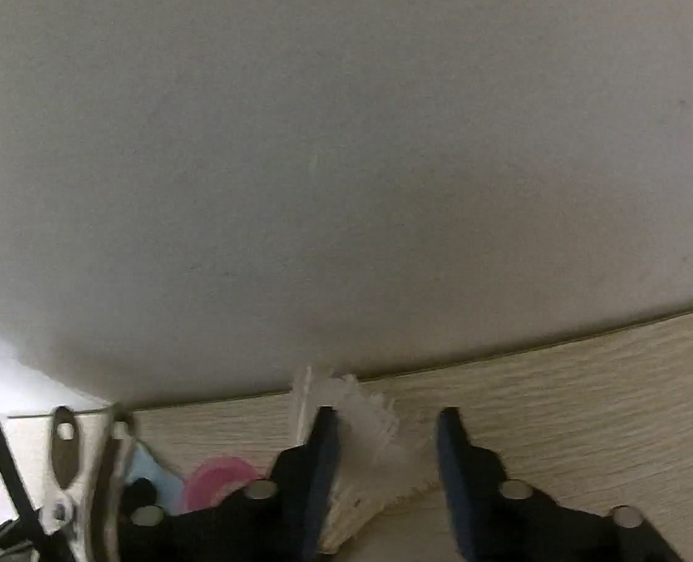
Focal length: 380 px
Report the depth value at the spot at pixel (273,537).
roughly 6.4 cm
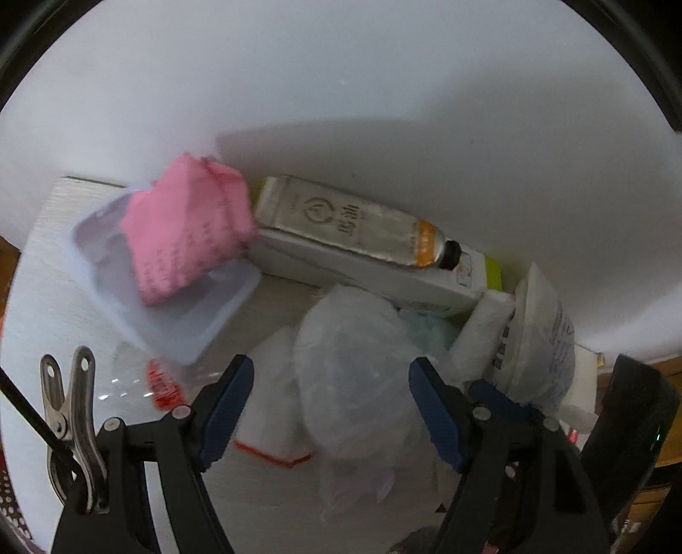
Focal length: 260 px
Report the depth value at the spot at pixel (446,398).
roughly 7.8 cm
